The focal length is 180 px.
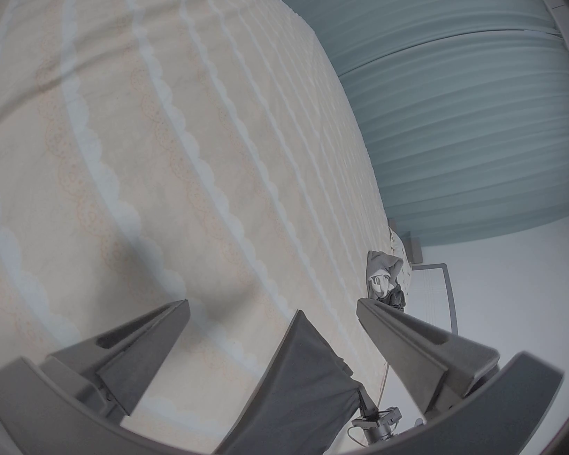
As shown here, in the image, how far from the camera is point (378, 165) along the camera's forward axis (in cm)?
139.1

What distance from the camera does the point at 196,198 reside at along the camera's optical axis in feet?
0.45

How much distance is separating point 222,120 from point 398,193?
1.68 meters

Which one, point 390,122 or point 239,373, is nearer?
point 239,373

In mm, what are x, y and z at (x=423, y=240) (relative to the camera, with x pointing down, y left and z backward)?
(147, -1402, -1588)

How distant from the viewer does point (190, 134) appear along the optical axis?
0.14 meters

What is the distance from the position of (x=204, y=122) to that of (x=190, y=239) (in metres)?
0.11

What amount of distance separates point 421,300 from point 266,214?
4.907 feet

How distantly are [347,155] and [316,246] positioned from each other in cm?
42.0

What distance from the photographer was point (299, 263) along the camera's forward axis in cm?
25.0

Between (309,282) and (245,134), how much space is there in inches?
8.64

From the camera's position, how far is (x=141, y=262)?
0.324ft

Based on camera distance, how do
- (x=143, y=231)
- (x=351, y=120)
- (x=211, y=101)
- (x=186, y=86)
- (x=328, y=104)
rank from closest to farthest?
1. (x=143, y=231)
2. (x=186, y=86)
3. (x=211, y=101)
4. (x=328, y=104)
5. (x=351, y=120)

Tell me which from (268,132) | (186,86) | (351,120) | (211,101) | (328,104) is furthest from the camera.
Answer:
(351,120)

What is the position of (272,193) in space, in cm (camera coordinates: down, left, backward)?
(-4.1, 1.5, -22.0)

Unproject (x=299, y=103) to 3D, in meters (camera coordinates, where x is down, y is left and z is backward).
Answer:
(-0.257, -0.035, -0.327)

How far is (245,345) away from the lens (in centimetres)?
15.9

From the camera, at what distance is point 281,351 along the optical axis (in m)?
0.19

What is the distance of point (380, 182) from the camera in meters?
1.47

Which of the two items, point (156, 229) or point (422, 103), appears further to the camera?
point (422, 103)

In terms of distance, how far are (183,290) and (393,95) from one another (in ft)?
5.36

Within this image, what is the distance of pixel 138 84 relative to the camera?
9.3 cm

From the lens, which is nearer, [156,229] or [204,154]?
[156,229]
